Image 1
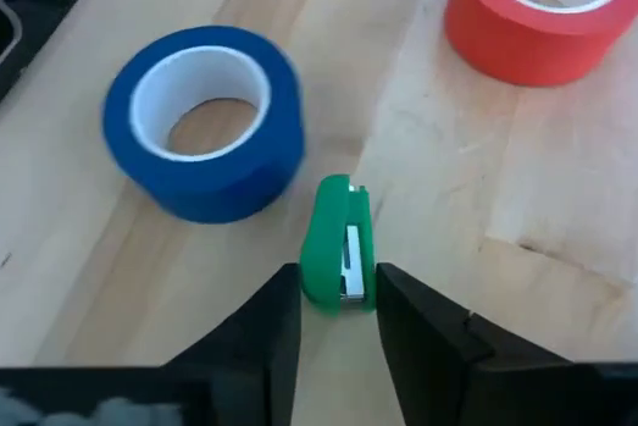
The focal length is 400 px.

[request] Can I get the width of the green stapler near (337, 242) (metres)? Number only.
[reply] 0.02
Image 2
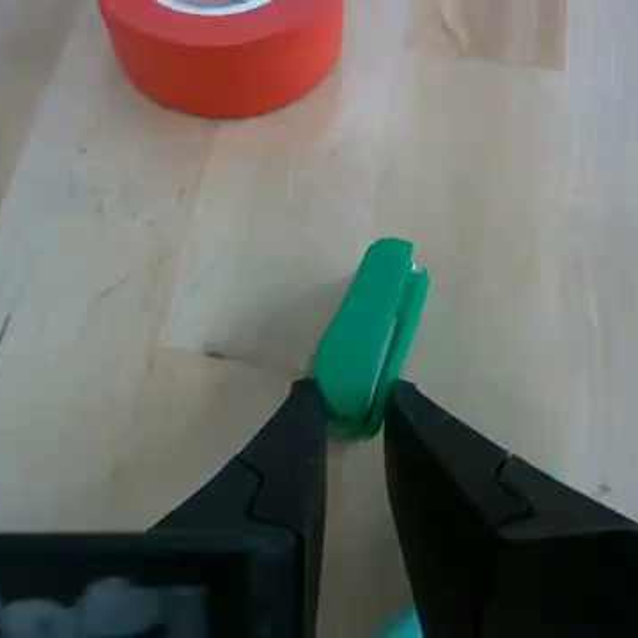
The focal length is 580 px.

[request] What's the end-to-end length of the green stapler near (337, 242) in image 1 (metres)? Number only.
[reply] 0.04
